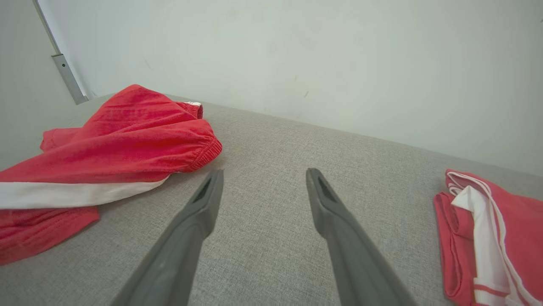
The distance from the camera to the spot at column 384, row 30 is 0.387 m.
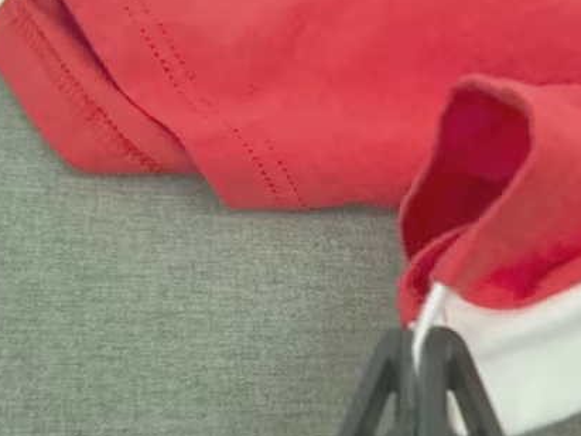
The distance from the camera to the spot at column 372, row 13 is 0.206 m.
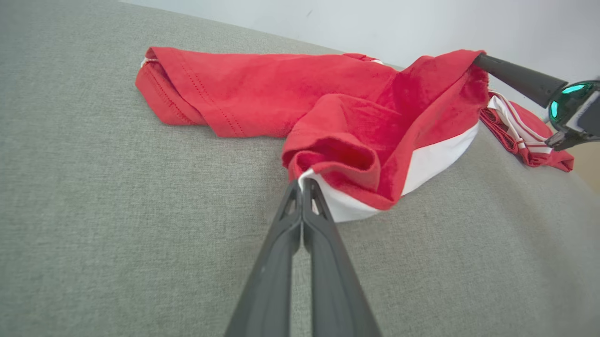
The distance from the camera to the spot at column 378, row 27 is 0.549 m.
